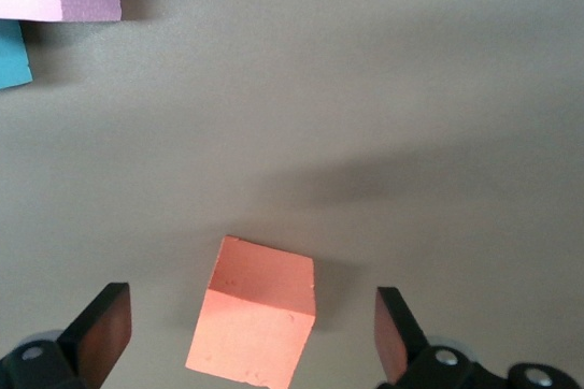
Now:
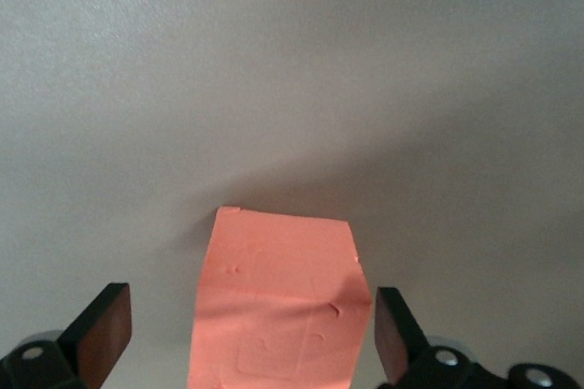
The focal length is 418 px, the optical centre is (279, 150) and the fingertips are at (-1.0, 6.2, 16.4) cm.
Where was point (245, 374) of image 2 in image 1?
[228, 353]
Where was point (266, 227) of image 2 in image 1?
[255, 254]
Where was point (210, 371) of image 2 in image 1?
[205, 348]
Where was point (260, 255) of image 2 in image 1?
[249, 274]
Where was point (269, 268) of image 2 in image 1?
[253, 284]
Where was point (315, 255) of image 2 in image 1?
[285, 279]
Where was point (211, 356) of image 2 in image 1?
[207, 339]
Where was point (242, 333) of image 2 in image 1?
[230, 326]
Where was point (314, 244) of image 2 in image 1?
[286, 271]
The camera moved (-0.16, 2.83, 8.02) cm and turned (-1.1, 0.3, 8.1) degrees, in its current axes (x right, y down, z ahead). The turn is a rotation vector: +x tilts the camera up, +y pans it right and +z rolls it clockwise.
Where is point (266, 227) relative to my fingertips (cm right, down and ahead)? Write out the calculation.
In image 1: (255, 254)
Lens distortion: small
Without the rotation = (255, 254) rotated by (1.1, -0.3, -8.1) degrees = (267, 248)
Parallax in y = 248 - 227 = 21 px
Pixels from centre = 248 - 150 = 98 px
Depth = (focal length * move down - pixels from centre * move ahead) / parallax = (418 * 2.83 - 98 * 8.02) / 21 = (1182.94 - 785.96) / 21 = 396.98 / 21 = 18.9 cm
Right of the camera = (x - centre x) * depth / focal length = (266 - 279) * 18.9 / 418 = -0.6 cm
Down from the camera = (y - centre y) * depth / focal length = (227 - 150) * 18.9 / 418 = 3.5 cm
Offset = (right, down, depth) - fingertips = (-0.6, 3.5, 18.9) - (-1.0, 6.2, 16.4) = (0.4, -2.7, 2.5) cm
Between the fingers? no
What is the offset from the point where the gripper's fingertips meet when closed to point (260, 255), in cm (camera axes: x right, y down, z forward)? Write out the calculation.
In image 1: (249, 274)
Lens distortion: small, but the parallax is too slight for a reliable depth
Estimated depth ≈ 16.1 cm
Right of the camera = (x - centre x) * depth / focal length = (260 - 279) * 16.1 / 418 = -0.7 cm
Down from the camera = (y - centre y) * depth / focal length = (255 - 150) * 16.1 / 418 = 4.0 cm
Offset = (right, down, depth) - fingertips = (-0.7, 4.0, 16.1) - (-1.0, 6.2, 16.4) = (0.3, -2.2, -0.3) cm
Between the fingers? no
